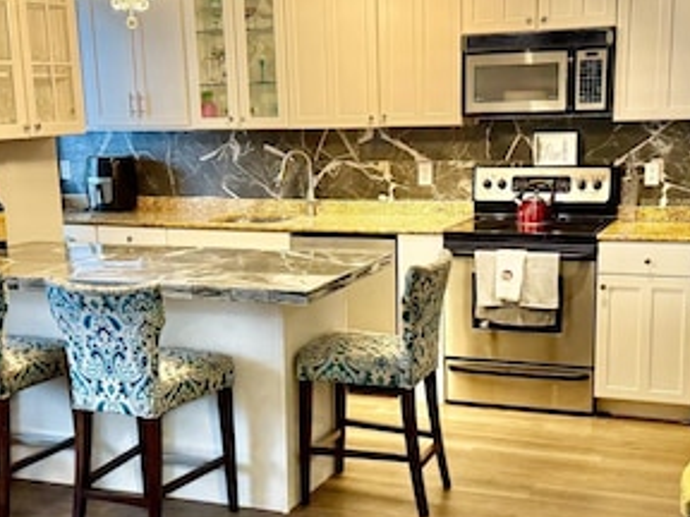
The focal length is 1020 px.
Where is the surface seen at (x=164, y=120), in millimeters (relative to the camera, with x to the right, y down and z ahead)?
(-1052, -797, 6043)

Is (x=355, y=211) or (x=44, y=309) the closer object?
(x=44, y=309)

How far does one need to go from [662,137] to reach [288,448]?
270 cm

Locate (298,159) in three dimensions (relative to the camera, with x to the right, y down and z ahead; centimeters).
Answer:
(-28, -59, 615)

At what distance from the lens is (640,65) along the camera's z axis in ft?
16.5

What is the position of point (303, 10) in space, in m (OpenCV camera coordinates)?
(-0.23, -1.34, 5.65)

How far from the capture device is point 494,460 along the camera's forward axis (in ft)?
14.5

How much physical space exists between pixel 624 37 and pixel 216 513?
3.00 m

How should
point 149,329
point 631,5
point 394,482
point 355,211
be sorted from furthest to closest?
point 355,211
point 631,5
point 394,482
point 149,329

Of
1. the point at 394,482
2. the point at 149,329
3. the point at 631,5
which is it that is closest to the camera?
the point at 149,329

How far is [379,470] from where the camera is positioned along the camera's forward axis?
4343 millimetres

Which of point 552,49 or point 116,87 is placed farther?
point 116,87

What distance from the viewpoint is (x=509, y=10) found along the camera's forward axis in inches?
206

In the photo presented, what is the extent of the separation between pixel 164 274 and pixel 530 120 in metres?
2.49

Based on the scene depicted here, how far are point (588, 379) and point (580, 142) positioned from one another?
130 centimetres

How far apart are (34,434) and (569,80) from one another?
3.04 metres

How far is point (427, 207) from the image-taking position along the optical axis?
5834 mm

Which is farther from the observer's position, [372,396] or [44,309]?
[372,396]

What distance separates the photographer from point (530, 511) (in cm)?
387

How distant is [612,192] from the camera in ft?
17.6

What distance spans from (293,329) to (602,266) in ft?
5.78

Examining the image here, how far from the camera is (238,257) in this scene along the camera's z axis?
4.23 meters

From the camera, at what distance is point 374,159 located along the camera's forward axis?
19.6ft
